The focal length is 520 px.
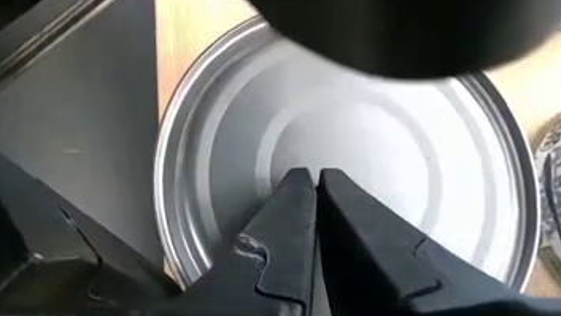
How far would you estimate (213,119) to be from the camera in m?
0.11

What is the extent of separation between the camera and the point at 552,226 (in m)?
0.16

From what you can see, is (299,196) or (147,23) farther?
(147,23)

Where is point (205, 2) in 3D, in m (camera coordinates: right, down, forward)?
(-0.023, -0.047, 0.153)

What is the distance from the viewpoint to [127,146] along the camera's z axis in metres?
0.15

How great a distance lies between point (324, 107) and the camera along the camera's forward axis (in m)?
0.12

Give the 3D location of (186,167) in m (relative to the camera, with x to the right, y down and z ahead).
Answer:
(-0.020, 0.002, 0.112)

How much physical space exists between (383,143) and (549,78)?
7.9 centimetres

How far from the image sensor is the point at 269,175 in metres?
0.11

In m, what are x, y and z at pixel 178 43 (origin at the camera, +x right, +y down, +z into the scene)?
(-0.030, -0.034, 0.150)

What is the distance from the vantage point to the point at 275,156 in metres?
0.12

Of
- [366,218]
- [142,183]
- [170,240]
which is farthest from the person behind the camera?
[142,183]

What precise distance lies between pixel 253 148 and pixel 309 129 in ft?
0.04

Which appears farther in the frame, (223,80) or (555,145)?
(555,145)

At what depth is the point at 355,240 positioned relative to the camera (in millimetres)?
78

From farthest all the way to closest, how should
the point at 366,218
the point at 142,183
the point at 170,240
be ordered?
the point at 142,183, the point at 170,240, the point at 366,218

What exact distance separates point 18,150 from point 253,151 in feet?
0.25

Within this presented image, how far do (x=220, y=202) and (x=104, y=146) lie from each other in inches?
2.11

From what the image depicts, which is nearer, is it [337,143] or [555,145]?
[337,143]

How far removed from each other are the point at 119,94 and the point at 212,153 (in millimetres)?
53

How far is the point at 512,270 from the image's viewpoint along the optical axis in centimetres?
11.4

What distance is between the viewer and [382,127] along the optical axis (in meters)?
0.12

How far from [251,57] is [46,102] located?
7.0 centimetres
